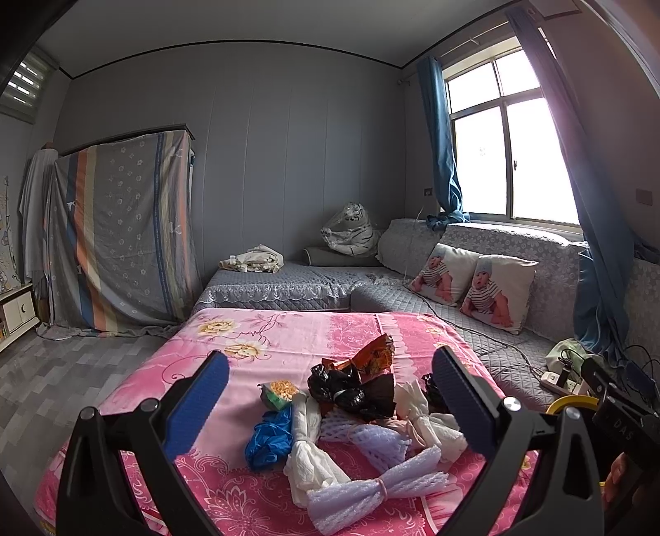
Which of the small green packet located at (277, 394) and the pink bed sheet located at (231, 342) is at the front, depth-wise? The small green packet
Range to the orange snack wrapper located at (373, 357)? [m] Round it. About 0.5 metres
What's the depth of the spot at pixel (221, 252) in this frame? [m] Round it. About 2.3 metres
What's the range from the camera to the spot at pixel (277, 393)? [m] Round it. About 0.3 metres
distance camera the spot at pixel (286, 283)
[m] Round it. About 1.6 metres
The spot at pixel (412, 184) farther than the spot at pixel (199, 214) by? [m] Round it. About 0.5 metres
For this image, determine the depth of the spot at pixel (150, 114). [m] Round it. About 1.7 metres
